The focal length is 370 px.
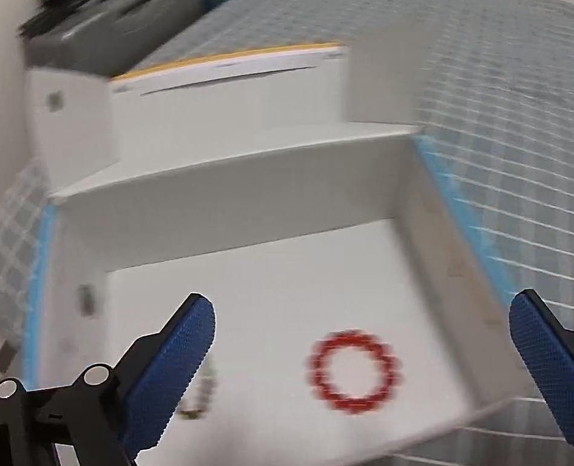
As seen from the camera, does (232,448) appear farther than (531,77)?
No

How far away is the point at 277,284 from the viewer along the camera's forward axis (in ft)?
1.192

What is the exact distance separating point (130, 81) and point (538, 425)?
629 millimetres

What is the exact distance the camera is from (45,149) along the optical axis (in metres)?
0.286

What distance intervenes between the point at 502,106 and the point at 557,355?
60.8 cm

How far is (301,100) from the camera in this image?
50.5cm

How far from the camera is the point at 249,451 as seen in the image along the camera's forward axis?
273mm

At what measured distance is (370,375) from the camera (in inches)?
11.89

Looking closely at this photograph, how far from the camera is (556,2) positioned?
2.502 feet

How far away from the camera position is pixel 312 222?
14.93 inches

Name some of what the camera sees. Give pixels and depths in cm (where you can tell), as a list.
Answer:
- open white box [425, 188]: 30.4 cm
- red bead bracelet [355, 372]
- bed [516, 73]: 60.7 cm

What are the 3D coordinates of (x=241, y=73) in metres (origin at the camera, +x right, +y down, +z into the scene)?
(-0.069, -0.217, 0.482)

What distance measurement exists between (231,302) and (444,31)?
758 millimetres

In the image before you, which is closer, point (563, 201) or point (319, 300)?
point (319, 300)

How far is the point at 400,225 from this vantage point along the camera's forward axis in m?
0.390

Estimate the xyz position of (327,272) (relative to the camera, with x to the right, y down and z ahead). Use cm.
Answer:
(4.0, 3.9, 36.7)

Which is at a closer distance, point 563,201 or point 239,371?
point 239,371

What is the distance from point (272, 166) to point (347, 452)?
24.5 centimetres
